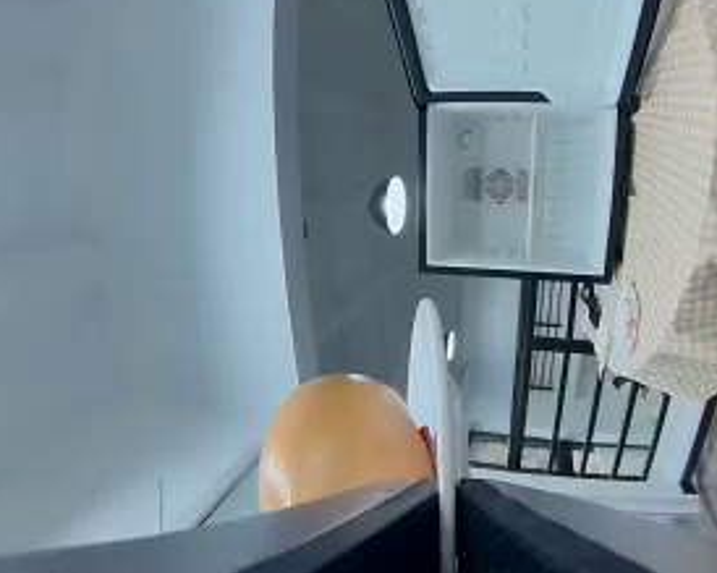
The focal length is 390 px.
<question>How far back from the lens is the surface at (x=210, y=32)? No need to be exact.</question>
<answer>1.9 m.</answer>
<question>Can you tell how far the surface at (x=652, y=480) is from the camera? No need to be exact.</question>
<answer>1.6 m.</answer>
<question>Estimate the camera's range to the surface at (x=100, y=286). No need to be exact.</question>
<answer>2.7 m.</answer>
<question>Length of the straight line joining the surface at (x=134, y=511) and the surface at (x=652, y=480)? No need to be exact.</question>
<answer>2.9 m.</answer>
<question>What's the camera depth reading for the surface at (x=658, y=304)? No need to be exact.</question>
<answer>0.6 m.</answer>
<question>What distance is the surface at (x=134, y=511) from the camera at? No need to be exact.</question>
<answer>2.0 m.</answer>
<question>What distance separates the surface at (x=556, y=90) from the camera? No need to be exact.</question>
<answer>0.7 m.</answer>
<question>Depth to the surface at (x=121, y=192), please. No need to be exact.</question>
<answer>2.5 m.</answer>
